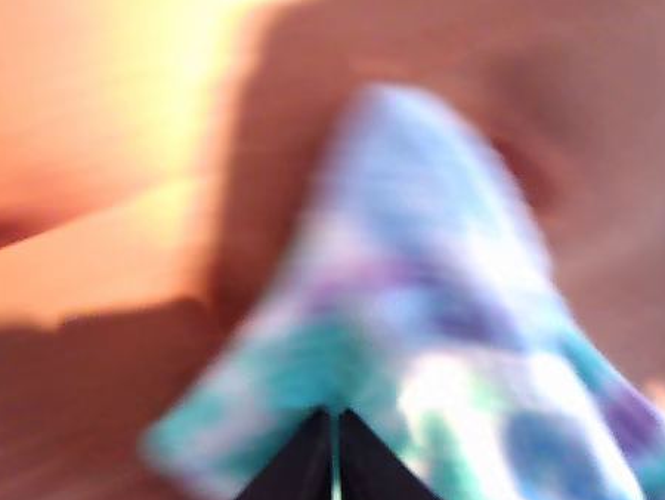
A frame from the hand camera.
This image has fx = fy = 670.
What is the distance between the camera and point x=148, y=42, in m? Roughly 0.119 m.
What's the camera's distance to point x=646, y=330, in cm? Roughly 17.4 cm.
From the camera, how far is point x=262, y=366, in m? Roughly 0.124 m.
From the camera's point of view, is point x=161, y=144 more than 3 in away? Yep.
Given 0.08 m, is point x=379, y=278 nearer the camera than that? Nope.
